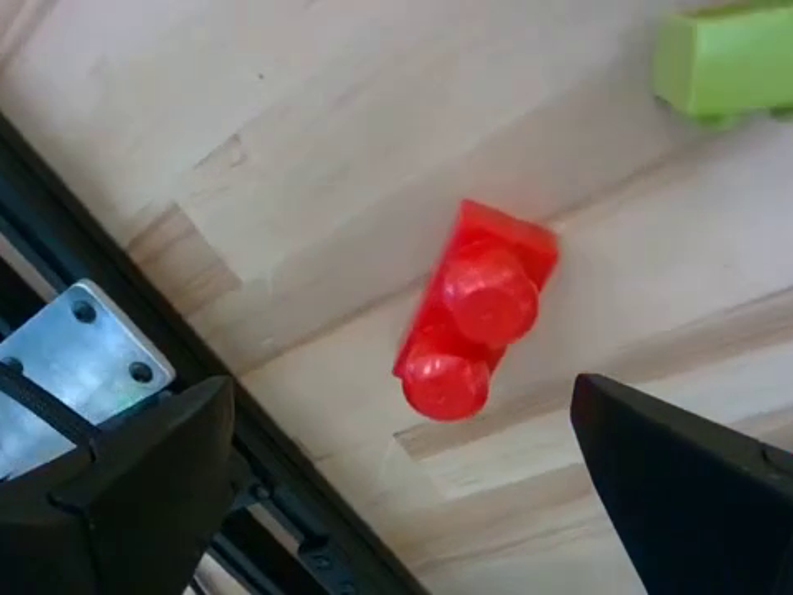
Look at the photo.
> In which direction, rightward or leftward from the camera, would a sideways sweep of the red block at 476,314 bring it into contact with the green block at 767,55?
rightward
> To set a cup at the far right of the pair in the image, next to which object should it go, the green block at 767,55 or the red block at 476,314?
the green block
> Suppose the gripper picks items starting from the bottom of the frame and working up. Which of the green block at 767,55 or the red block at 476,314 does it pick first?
the red block
